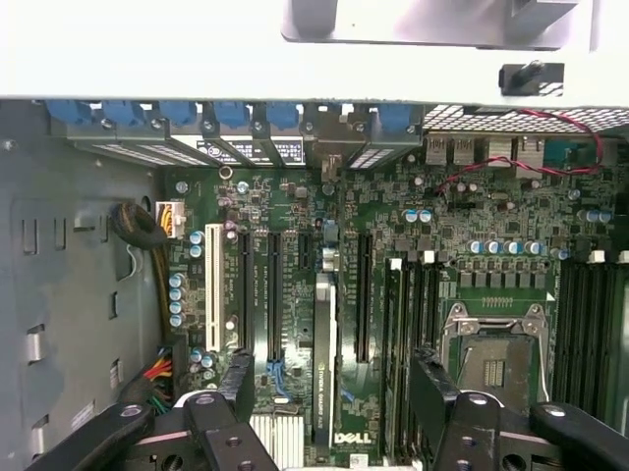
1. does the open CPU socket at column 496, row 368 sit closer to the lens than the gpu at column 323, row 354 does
no
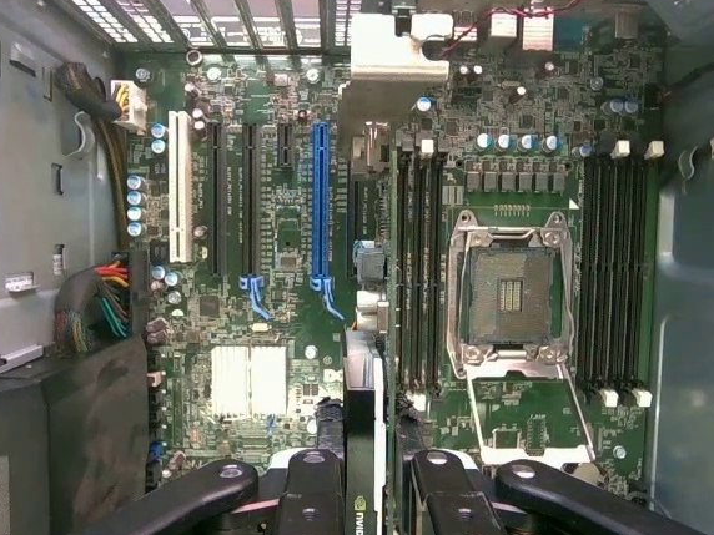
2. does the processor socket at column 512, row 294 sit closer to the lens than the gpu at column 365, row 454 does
no
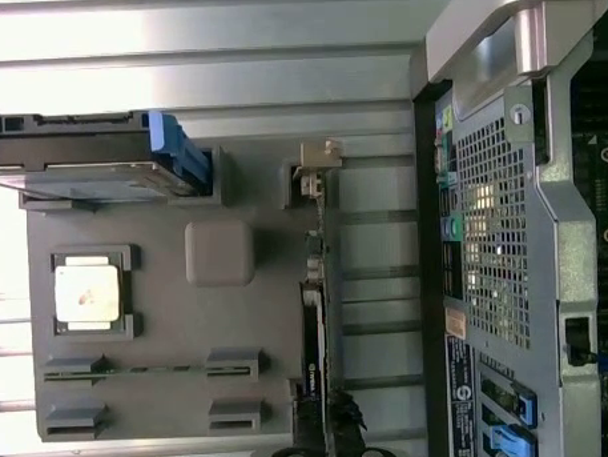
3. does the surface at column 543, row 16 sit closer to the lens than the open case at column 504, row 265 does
yes
